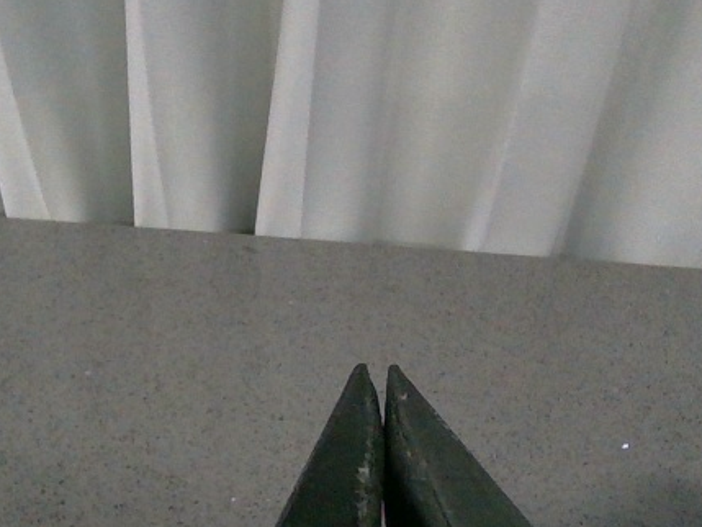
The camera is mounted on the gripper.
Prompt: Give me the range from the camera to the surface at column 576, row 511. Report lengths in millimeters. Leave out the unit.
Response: 401

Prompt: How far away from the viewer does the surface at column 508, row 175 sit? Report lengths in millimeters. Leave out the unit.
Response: 591

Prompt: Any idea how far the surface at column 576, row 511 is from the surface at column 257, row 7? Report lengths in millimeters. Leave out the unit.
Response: 448

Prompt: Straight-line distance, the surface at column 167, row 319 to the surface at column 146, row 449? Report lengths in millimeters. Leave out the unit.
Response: 134

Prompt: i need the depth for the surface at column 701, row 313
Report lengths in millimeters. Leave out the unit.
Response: 586

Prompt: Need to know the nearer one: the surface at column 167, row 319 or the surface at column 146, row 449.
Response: surface at column 146, row 449

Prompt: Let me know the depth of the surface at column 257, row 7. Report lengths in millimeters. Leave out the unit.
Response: 547

